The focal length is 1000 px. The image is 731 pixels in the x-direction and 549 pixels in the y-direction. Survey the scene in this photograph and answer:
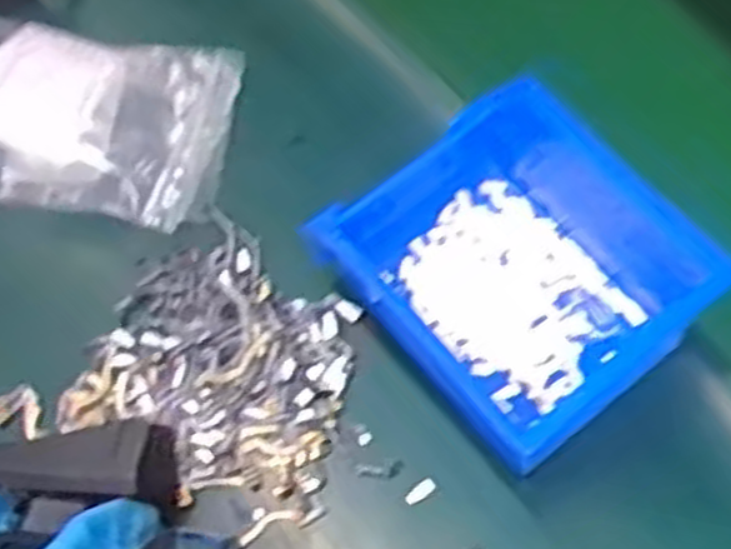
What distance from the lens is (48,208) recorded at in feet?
1.580

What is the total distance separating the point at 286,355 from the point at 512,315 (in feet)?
0.321

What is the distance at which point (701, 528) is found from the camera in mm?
385

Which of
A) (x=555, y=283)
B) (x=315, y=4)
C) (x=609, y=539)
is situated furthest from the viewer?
(x=315, y=4)

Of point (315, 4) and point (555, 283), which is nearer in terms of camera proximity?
point (555, 283)

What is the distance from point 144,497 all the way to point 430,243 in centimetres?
16.2

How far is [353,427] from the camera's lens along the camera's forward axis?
1.364 feet

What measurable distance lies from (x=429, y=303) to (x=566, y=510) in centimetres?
10.6

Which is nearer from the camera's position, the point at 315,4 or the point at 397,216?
the point at 397,216

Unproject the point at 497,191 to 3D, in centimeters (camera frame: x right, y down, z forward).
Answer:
(6.0, -3.8, 45.2)

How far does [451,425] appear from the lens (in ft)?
1.341

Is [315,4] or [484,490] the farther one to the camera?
[315,4]

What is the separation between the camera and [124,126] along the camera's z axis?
483mm

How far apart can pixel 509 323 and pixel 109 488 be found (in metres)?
0.173

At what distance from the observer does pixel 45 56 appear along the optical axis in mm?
466

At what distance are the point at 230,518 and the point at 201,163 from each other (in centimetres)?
16.4

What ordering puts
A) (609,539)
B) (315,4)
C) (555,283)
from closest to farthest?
(609,539) < (555,283) < (315,4)

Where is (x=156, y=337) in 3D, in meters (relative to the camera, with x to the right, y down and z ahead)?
(-0.090, 0.027, 0.436)

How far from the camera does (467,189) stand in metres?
0.451

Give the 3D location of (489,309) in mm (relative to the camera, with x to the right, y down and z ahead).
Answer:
(53, 15, 427)

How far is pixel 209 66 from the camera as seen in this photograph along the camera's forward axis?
49.4 cm

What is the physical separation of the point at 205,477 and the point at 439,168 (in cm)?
16.3

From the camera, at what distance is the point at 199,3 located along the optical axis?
0.552 m
